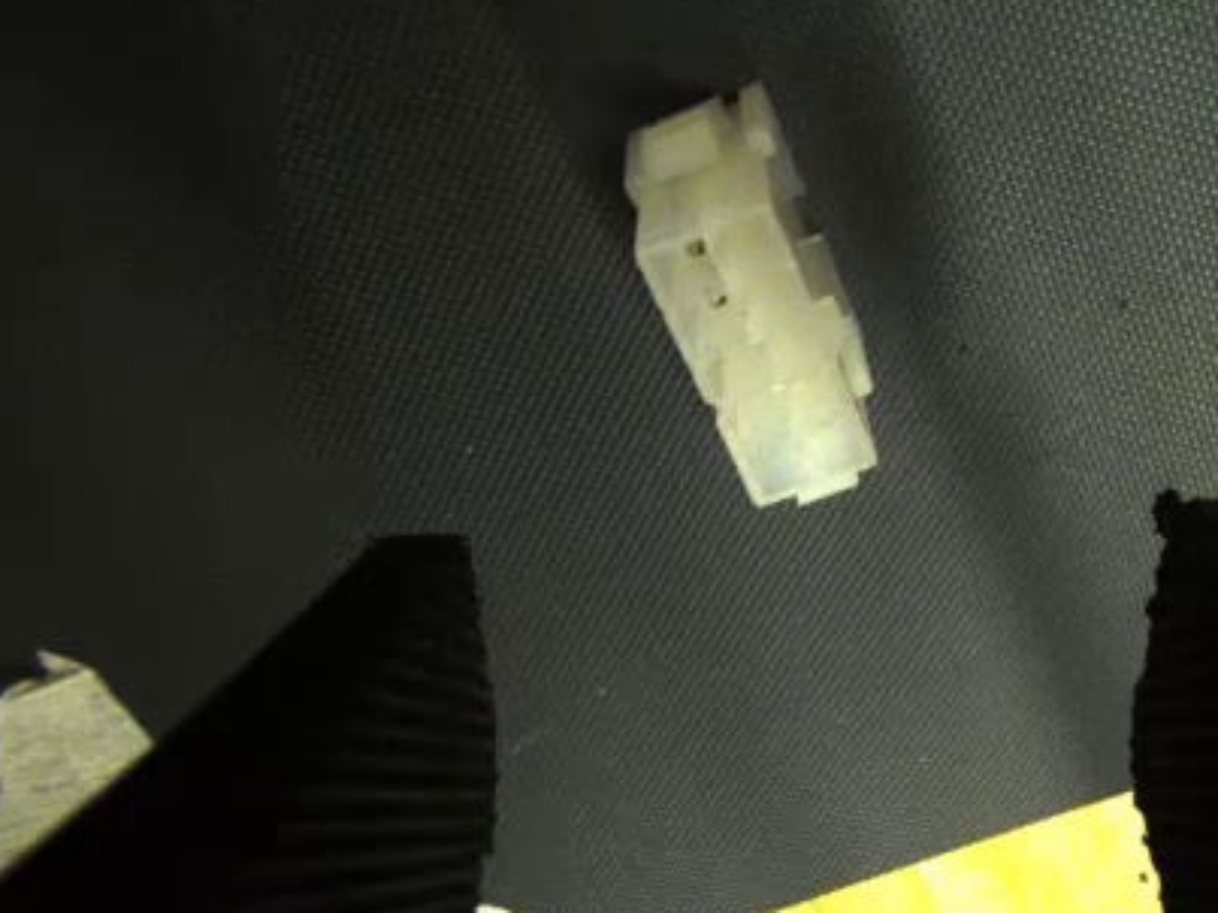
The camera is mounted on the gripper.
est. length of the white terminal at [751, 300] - 37 millimeters
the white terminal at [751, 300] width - 16 millimeters
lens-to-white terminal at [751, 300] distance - 157 millimeters
